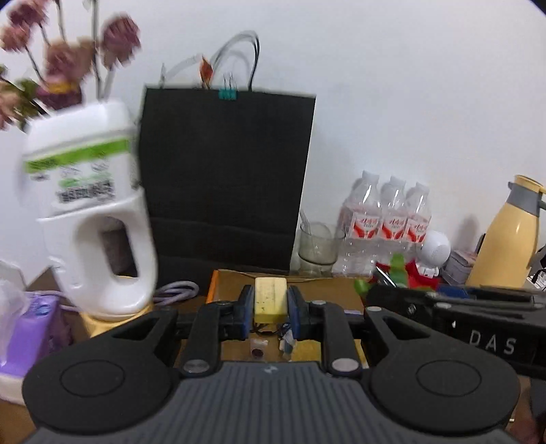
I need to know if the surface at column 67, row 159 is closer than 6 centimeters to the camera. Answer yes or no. No.
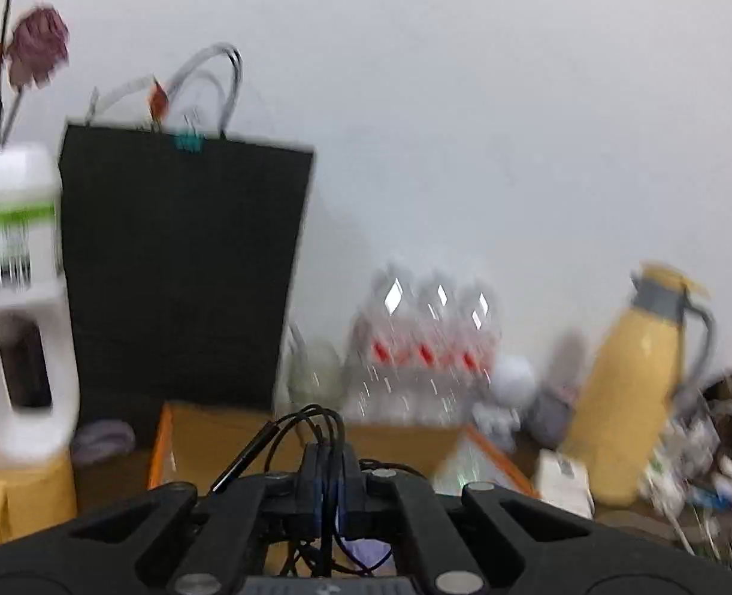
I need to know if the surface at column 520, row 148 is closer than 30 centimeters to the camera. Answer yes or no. No.
